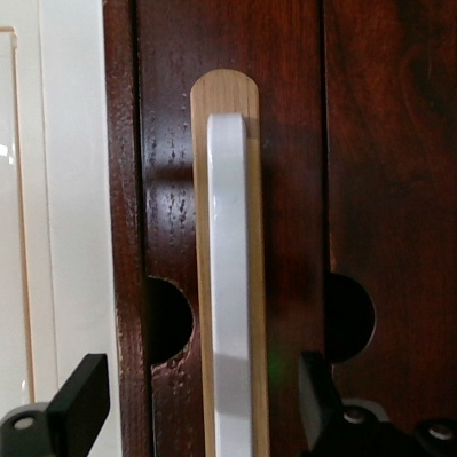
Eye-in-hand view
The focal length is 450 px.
the handle at (230,290) left or right of hand: right
end-effector offset to the pale wood strip at (225,96): right: 1.0 cm, up: 9.3 cm, forward: 4.2 cm
axial distance tip to the handle at (230,290): 0.6 cm
the handle at (230,290) up/down offset (gripper frame): up: 1.9 cm
